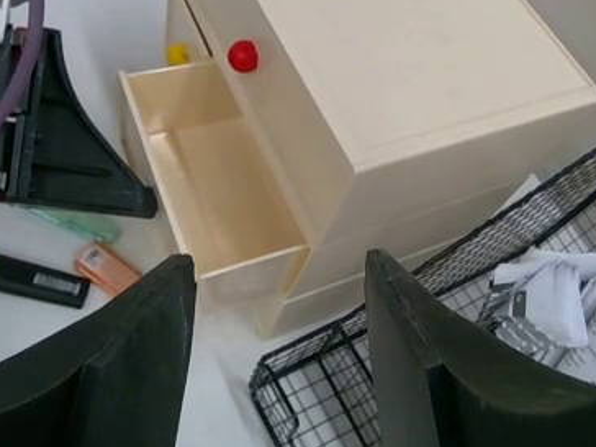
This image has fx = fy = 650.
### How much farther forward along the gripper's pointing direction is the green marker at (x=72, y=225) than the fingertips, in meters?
0.217 meters

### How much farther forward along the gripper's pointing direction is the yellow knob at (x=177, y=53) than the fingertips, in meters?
0.289 meters

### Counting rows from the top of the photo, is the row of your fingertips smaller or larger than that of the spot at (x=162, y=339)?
smaller

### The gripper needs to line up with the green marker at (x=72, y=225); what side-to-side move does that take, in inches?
6.8 inches to the left

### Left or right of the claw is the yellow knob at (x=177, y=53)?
left

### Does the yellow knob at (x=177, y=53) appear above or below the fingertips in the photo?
above

